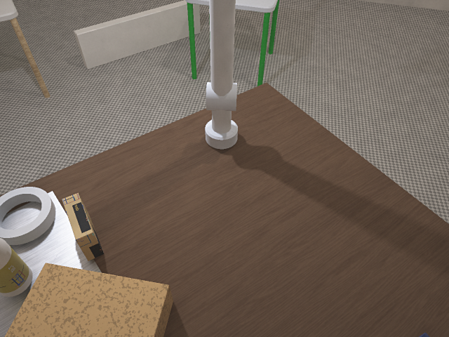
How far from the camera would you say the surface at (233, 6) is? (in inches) 21.7 in
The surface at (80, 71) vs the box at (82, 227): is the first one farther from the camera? yes
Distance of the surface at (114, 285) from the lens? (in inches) 19.5 in
